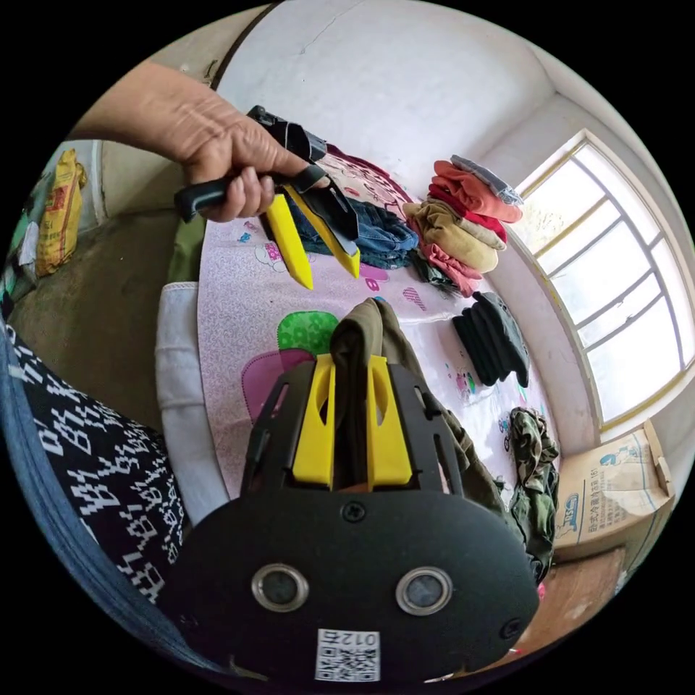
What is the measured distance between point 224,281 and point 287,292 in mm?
135

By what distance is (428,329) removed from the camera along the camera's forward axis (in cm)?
64.6

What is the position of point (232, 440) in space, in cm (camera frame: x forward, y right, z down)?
(24.9, -16.9, 12.5)

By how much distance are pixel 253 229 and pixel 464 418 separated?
824mm

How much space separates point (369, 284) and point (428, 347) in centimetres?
26.8

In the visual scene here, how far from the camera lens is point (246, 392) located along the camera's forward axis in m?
0.291

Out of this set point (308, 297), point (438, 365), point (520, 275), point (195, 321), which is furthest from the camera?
point (520, 275)

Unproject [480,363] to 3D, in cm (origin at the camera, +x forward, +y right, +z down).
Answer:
(71.3, 52.3, 3.6)

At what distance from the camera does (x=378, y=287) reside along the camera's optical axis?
23.94 inches

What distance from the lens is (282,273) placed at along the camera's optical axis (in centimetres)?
42.6

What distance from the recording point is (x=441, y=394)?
0.547 m

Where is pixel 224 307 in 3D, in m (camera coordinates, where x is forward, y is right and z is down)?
(0.323, -0.229, -0.085)

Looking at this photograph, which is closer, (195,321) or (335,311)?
(195,321)

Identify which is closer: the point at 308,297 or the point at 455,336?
the point at 308,297

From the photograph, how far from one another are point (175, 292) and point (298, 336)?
0.260 m

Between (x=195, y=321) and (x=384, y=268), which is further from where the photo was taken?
(x=384, y=268)

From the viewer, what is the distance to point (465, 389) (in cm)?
63.1

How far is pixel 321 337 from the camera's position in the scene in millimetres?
410

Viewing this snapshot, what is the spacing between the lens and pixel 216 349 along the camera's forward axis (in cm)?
29.0

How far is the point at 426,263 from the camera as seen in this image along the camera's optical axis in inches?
30.13

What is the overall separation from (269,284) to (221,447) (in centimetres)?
32.1

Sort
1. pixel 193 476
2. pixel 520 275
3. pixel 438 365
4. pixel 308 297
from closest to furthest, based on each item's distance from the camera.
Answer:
pixel 193 476
pixel 308 297
pixel 438 365
pixel 520 275

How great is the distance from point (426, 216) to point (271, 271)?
2.404ft
